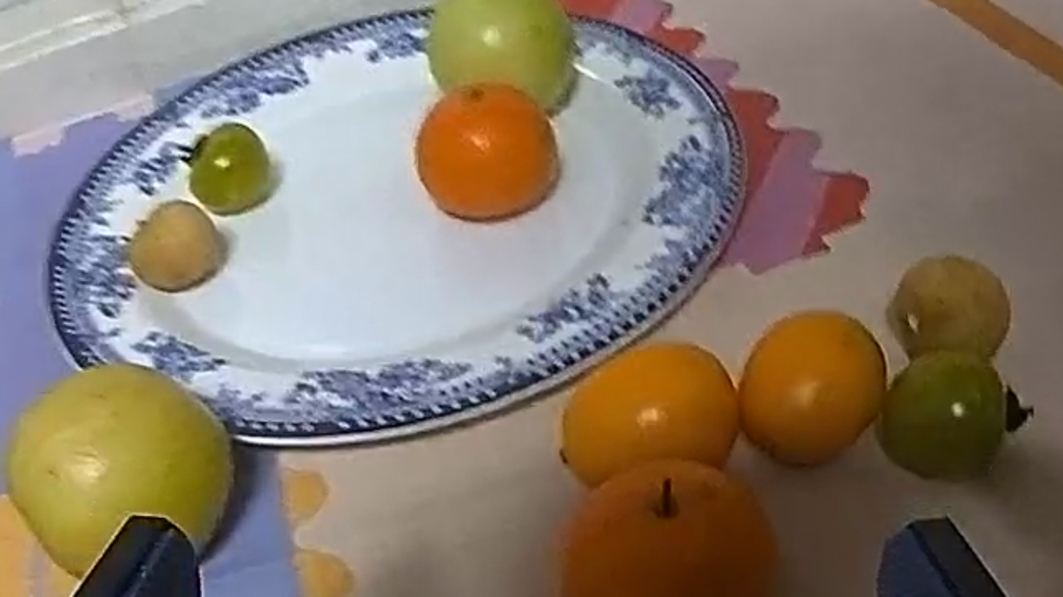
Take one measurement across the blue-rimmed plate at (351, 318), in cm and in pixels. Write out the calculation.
Physical span ≈ 21.0 cm
Edges: (55, 320), (736, 128)
Span in the image = √((736 - 55)² + (320 - 128)²) = 708 px
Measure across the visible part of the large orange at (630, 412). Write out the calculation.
Physical span ≈ 3.7 cm
Edges: (561, 423), (736, 396)
Span in the image = √((736 - 561)² + (423 - 396)²) = 177 px
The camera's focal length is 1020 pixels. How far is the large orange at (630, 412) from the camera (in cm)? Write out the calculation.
Depth = focal length · physical span / span in the image = 1020 · 3.7 / 177 = 21.3 cm
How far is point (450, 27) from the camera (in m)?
0.32
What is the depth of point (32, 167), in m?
0.36
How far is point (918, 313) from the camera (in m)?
0.22
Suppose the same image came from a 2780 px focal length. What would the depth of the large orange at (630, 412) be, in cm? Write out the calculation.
Depth = focal length · physical span / span in the image = 2780 · 3.7 / 177 = 58.1 cm
